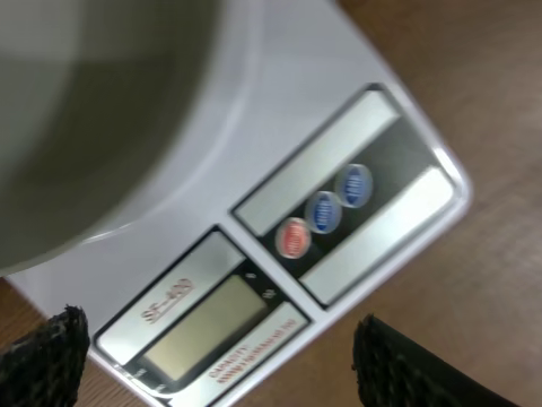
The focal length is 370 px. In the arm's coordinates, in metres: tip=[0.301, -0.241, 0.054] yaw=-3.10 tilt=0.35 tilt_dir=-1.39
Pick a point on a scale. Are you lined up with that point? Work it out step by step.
Scale: pixel (258, 236)
Where the gripper would land: (230, 281)
Error right in the picture ≈ 0.010 m
Error up in the picture ≈ 0.018 m
Picture right, in the arm's axes = (cos(yaw), sin(yaw)) = (cos(-3.10), sin(-3.10)) = (-0.999, -0.042)
Picture up, in the arm's axes = (-sin(yaw), cos(yaw)) = (0.042, -0.999)
Move = error right × picture right + error up × picture up = 0.010 × (-0.999, -0.042) + 0.018 × (0.042, -0.999) = (-0.009, -0.018) m
Goal = tip + move = (0.301, -0.241) + (-0.009, -0.018) = (0.292, -0.259) m
Length of the move = √((-0.009)² + (-0.018)²) = 0.02012 m
Lined up (within 0.02 m)? 0.02012 ≥ 0.02, so no
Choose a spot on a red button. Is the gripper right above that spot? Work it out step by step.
Red button: pixel (293, 239)
Where the gripper would land: (230, 281)
Error right in the picture ≈ 0.023 m
Error up in the picture ≈ 0.017 m
Picture right, in the arm's axes = (cos(yaw), sin(yaw)) = (cos(-3.10), sin(-3.10)) = (-0.999, -0.042)
Picture up, in the arm's axes = (-sin(yaw), cos(yaw)) = (0.042, -0.999)
Move = error right × picture right + error up × picture up = 0.023 × (-0.999, -0.042) + 0.017 × (0.042, -0.999) = (-0.022, -0.018) m
Goal = tip + move = (0.301, -0.241) + (-0.022, -0.018) = (0.279, -0.259) m
Length of the move = √((-0.022)² + (-0.018)²) = 0.028 m
Lined up (within 0.02 m)? 0.028 ≥ 0.02, so no
